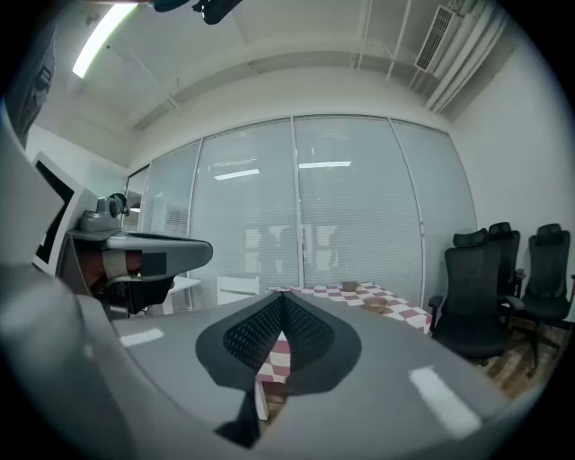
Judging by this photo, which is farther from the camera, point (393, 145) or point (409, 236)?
point (393, 145)

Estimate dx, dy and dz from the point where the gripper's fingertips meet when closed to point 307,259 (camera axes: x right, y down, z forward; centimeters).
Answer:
(15.9, 19.3, 90.7)

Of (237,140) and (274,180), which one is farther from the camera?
(237,140)

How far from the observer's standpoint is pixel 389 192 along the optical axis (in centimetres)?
97.5

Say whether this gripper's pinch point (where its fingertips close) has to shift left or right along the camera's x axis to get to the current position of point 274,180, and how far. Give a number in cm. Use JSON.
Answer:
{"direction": "left", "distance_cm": 10.6}

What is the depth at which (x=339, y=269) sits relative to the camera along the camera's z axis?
3.177ft

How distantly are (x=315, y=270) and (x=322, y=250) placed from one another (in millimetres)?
165

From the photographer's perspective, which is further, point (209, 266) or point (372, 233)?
point (209, 266)

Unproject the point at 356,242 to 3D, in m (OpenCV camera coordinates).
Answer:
(0.526, 0.116, 0.975)

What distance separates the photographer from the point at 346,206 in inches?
40.08

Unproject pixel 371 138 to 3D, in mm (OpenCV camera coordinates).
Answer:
(807, -852, 1051)

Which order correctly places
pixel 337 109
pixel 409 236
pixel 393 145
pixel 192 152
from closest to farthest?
pixel 409 236
pixel 393 145
pixel 337 109
pixel 192 152

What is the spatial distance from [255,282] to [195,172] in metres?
1.30

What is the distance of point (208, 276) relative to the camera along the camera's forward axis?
3.582ft

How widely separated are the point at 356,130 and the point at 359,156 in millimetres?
322

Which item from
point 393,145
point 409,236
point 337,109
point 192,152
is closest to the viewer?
point 409,236

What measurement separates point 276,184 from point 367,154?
87.2cm

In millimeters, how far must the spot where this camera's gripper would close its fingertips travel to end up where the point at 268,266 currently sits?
977

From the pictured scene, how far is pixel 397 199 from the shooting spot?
0.96 meters

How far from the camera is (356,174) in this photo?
3.393 feet

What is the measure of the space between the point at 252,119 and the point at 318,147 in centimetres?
83.0

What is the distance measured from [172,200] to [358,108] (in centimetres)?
234.2

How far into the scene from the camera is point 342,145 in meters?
1.08

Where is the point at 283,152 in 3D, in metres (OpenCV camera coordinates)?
(-0.039, -0.680, 1.141)

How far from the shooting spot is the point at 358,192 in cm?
101.4

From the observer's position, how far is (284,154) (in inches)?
44.80

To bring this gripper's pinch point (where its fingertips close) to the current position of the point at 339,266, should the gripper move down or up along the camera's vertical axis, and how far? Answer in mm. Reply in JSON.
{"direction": "down", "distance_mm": 246}
